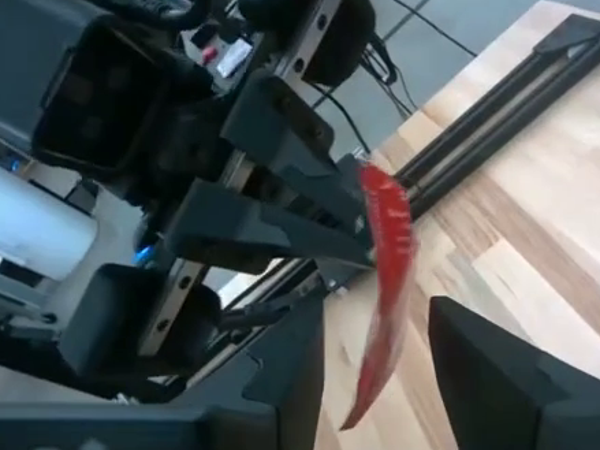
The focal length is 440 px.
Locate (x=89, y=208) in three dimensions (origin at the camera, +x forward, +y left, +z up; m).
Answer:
(4.961, 2.256, 0.175)

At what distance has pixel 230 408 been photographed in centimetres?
5.7

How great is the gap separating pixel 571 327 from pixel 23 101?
0.400 metres

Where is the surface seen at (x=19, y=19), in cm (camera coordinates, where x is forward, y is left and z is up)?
(14.3, 8.5, 6.3)

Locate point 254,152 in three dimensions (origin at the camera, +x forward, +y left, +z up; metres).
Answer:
(0.162, 0.016, 0.026)

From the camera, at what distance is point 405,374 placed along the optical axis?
443 millimetres

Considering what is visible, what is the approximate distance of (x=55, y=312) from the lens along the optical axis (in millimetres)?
4043

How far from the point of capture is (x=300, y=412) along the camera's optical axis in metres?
0.073

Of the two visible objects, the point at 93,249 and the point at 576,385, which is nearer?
the point at 576,385

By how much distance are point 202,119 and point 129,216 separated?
4.158 meters

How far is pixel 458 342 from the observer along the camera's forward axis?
0.271 feet

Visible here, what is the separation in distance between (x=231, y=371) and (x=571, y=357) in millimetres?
371

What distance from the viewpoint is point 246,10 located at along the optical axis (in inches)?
6.67

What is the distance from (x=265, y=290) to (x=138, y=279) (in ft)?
1.591

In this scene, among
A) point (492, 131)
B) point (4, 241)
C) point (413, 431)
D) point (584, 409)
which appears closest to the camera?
point (584, 409)

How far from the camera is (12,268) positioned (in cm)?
448.8

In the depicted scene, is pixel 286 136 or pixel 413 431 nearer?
pixel 286 136

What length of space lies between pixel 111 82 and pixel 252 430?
137mm

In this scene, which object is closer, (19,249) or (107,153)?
(107,153)

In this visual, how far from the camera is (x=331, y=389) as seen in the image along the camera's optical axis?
1.641ft

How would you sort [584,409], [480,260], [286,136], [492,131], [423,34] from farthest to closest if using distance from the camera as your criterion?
1. [423,34]
2. [492,131]
3. [480,260]
4. [286,136]
5. [584,409]

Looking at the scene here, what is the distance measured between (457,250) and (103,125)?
40.9 cm

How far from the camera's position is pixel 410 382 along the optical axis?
0.435 metres
